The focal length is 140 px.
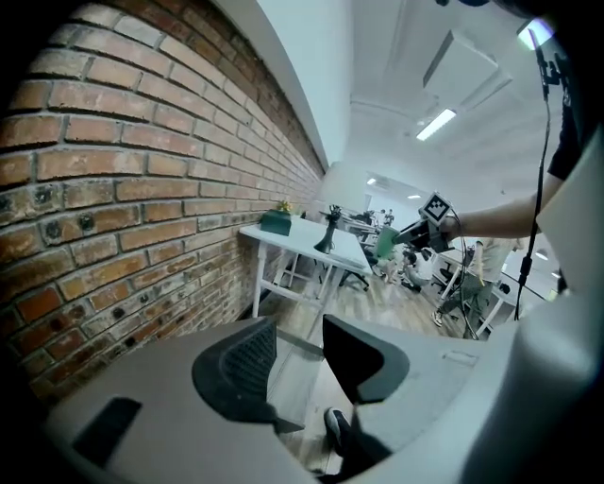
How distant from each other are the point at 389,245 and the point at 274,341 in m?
0.440

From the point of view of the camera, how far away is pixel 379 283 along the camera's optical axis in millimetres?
2251

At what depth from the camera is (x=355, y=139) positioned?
3055 millimetres

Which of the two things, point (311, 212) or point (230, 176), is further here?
point (311, 212)

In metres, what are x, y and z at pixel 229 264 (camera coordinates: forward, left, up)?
(0.656, 0.350, -0.098)

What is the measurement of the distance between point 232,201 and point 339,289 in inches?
64.17

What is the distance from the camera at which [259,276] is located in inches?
27.13

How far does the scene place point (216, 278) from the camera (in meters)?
0.587

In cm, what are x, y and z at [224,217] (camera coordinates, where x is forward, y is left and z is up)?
(53.0, 31.0, 10.6)

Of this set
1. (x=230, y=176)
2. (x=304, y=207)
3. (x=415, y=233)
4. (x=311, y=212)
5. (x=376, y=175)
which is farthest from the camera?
(x=376, y=175)

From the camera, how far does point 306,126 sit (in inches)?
31.36

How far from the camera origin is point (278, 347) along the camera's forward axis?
0.546 meters

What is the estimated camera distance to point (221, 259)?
0.585 metres

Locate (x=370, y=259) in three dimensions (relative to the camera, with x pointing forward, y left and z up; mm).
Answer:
(1751, -897, -199)

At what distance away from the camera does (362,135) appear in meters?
2.950

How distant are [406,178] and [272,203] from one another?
3977 millimetres

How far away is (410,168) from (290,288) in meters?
4.089

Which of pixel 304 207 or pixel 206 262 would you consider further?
pixel 304 207

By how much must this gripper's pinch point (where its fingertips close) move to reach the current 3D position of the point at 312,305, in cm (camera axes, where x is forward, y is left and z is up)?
(54.4, -4.7, -24.2)

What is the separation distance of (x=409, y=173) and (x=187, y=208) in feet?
14.725

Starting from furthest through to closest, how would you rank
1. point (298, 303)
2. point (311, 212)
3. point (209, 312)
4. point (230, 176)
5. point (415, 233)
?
point (311, 212)
point (298, 303)
point (209, 312)
point (230, 176)
point (415, 233)

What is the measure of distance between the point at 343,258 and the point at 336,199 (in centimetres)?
22.6

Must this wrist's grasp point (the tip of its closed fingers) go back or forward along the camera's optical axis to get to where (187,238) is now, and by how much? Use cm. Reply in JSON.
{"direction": "forward", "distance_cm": 28.1}

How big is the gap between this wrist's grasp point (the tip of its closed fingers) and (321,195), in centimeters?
46.1

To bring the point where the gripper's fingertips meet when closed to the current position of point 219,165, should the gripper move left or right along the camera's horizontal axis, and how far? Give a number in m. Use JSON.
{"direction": "left", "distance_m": 0.289}

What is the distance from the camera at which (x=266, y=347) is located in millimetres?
83
